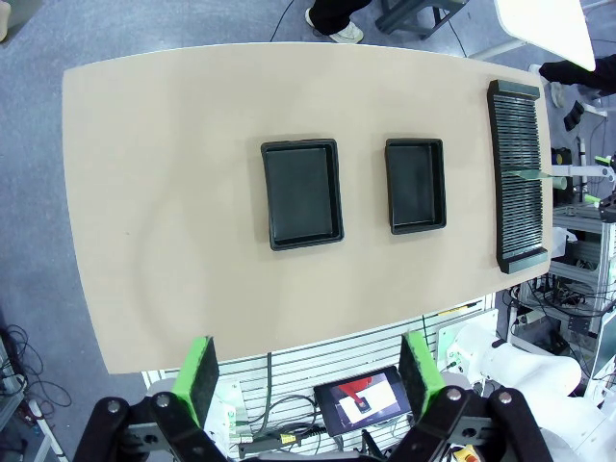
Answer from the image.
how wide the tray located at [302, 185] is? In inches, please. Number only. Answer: 5.2
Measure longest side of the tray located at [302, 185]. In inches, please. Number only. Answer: 7.4
